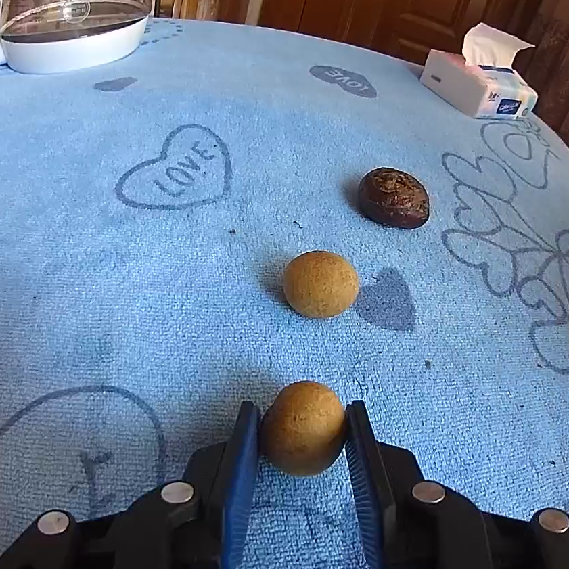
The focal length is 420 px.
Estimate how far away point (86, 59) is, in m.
0.27
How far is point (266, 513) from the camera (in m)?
0.11
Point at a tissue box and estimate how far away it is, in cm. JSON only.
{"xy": [477, 90], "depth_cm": 37.4}
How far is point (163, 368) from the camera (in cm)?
13.5
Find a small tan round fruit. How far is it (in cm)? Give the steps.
Location: (304, 421)
Edges: (302, 381), (302, 475)
Apparent span = 475 - 381 = 94 px
True span: about 2.7 cm
Depth = focal length * true span / apparent span = 420 * 2.7 / 94 = 12.1 cm
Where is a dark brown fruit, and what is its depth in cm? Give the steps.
Location: (394, 197)
Edges: (358, 191), (428, 203)
Apparent span = sqrt((428 - 358)^2 + (203 - 191)^2) = 71 px
True span: about 3.8 cm
Depth = focal length * true span / apparent span = 420 * 3.8 / 71 = 22.5 cm
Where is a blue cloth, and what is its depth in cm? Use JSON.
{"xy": [22, 296], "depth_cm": 13.5}
